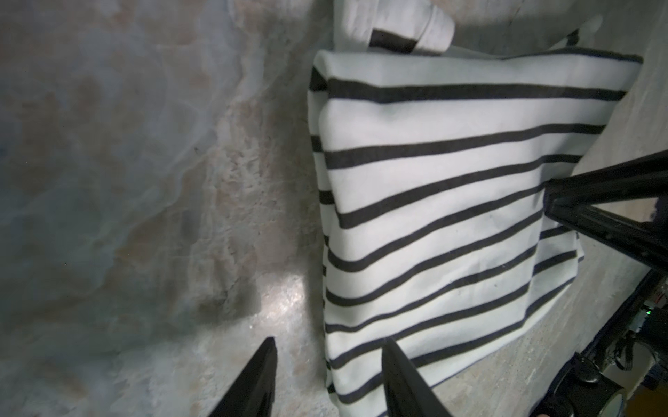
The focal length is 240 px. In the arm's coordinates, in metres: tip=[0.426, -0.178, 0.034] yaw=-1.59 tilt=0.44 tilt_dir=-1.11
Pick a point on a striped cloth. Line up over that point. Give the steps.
Striped cloth: pixel (442, 138)
Spot straight below the gripper: (306, 307)
Gap right in the image ≈ 0.048 m
Gap up in the image ≈ 0.077 m
Image right, in the arm's axes = (cos(yaw), sin(yaw)) = (cos(-1.59), sin(-1.59)) = (-0.019, -1.000)
Image up, in the arm's axes = (-sin(yaw), cos(yaw)) = (1.000, -0.019)
Move = gap right × image right + gap up × image up = 0.048 × (-0.019, -1.000) + 0.077 × (1.000, -0.019) = (0.076, -0.049) m
Goal = tip + move = (0.426, -0.178) + (0.076, -0.049) = (0.502, -0.227) m
Length of the move = √(0.076² + (-0.049)²) = 0.090 m
Already lined up (within 0.02 m)? 0.090 ≥ 0.02, so no
